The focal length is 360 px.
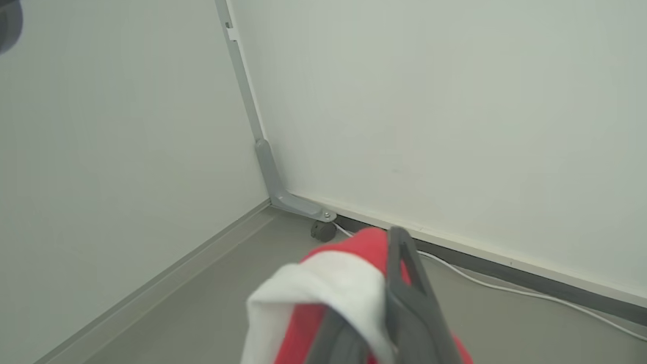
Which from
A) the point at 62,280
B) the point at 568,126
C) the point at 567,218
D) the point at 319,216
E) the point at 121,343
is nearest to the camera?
the point at 568,126

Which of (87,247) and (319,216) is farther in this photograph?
(319,216)

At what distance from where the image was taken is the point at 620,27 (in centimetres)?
43.2

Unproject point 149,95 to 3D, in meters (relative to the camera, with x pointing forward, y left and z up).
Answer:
(0.750, 0.326, 0.163)

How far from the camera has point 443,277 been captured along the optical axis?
2.545ft

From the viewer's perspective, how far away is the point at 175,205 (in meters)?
0.84

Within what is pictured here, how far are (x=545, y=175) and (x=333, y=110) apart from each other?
45.5cm

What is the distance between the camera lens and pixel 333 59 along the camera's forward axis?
2.472 feet

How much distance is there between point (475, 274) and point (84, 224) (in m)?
0.78

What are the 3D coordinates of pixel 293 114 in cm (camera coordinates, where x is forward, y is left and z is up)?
(90.2, 7.0, 16.2)

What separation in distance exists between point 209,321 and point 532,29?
80.8 centimetres

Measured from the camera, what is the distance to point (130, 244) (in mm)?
779

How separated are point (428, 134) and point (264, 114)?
0.45m

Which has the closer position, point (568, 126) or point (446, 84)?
point (568, 126)

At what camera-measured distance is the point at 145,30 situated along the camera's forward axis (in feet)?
2.35

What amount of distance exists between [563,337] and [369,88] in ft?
2.00

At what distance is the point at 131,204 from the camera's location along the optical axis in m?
0.77

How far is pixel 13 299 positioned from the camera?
2.113 feet

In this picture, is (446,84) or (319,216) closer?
(446,84)

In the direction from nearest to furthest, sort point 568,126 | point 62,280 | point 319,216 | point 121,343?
point 568,126 → point 62,280 → point 121,343 → point 319,216

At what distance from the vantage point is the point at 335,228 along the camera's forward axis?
97.6 cm

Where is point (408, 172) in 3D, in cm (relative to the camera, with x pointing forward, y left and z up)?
(77.4, -18.3, 2.3)

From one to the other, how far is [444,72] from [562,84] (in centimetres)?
19.1
